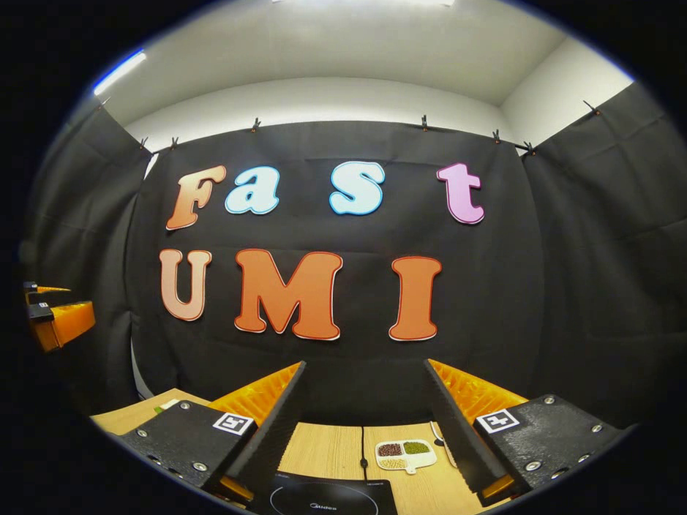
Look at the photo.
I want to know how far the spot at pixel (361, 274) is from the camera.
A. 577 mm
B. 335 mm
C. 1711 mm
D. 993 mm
A. 577 mm
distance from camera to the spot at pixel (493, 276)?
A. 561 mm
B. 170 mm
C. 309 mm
A. 561 mm
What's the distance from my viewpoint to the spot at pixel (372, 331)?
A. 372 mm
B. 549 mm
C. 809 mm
B. 549 mm
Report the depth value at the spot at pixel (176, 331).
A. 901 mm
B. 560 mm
B. 560 mm
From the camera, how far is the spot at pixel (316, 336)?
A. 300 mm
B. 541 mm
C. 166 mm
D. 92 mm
B. 541 mm
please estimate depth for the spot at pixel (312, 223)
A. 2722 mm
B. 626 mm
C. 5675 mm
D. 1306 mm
B. 626 mm
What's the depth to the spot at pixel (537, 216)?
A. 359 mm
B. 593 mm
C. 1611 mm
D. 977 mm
B. 593 mm
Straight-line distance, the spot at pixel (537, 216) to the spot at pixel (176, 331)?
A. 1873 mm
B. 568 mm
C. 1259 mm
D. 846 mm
C. 1259 mm
